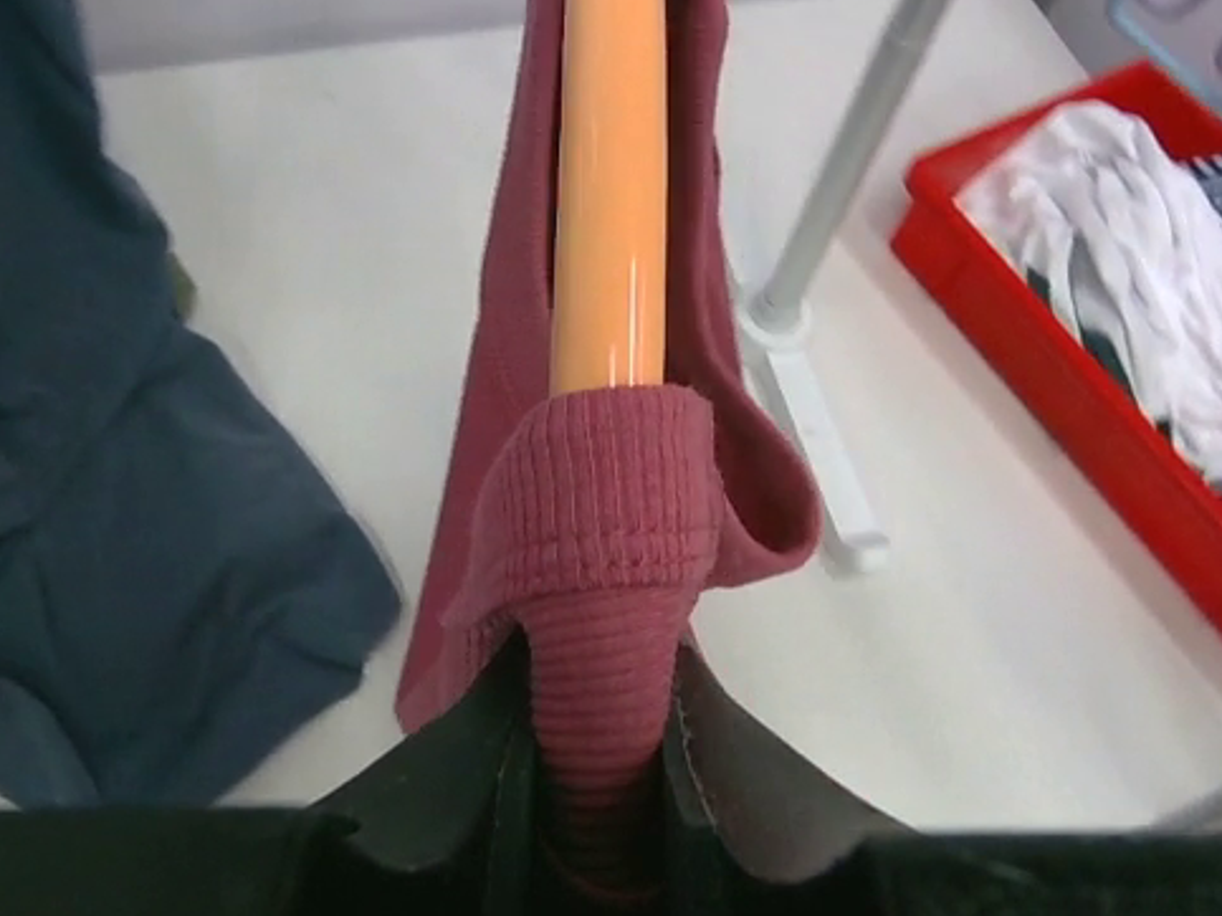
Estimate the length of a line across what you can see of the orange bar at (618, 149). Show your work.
Real size ≈ 1.2 cm
Edge pixels: (561, 148), (667, 150)
Size in the image = √((667 - 561)² + (150 - 148)²) = 106 px
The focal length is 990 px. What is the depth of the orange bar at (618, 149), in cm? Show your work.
Depth = focal length × real size / size in the image = 990 × 1.2 / 106 = 11.2 cm
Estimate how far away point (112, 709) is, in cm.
50.0
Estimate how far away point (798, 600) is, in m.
0.608
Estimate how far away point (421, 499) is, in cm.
59.1
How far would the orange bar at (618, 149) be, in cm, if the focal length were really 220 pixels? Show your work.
Depth = focal length × real size / size in the image = 220 × 1.2 / 106 = 2.5 cm
